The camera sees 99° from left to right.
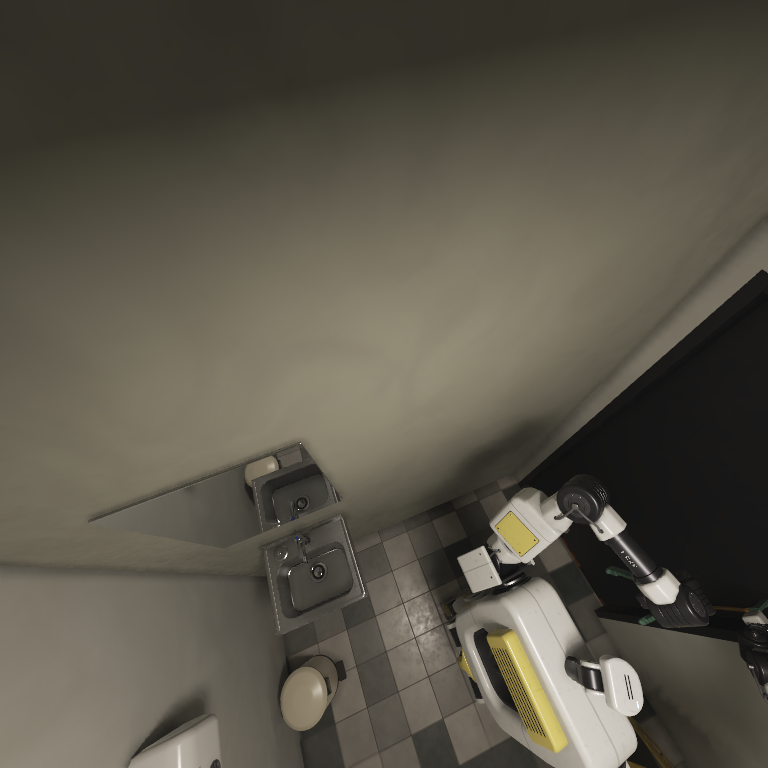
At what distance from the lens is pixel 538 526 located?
91.4 centimetres

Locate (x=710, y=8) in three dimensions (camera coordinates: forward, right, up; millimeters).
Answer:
(357, 357, 410)

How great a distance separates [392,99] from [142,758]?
157.5 cm

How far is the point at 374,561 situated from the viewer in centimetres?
234.3

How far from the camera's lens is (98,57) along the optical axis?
233 millimetres

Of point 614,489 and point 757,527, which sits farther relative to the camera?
point 614,489

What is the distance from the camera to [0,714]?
0.678 metres

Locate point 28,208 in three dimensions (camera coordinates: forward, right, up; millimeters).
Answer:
(284, -309, 153)

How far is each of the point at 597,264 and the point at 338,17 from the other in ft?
2.077

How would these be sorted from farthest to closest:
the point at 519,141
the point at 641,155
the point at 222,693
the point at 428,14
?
the point at 222,693 → the point at 641,155 → the point at 519,141 → the point at 428,14

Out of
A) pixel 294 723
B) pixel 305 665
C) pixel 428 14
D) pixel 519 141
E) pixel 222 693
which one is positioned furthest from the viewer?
pixel 305 665

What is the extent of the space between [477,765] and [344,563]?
4.695 ft

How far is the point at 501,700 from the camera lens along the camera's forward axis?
1101mm

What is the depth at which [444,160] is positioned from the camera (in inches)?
15.12

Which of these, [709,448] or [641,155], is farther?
[709,448]

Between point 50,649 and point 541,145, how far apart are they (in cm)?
146.0

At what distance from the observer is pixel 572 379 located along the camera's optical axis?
1.228 m

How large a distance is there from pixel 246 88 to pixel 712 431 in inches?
61.92

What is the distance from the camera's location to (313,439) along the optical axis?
2.756ft

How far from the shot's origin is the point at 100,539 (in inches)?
33.56

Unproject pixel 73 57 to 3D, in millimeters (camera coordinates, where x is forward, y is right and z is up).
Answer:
(229, -218, 229)

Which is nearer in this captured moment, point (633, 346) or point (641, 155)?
point (641, 155)

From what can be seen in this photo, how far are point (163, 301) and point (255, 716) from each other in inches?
81.32
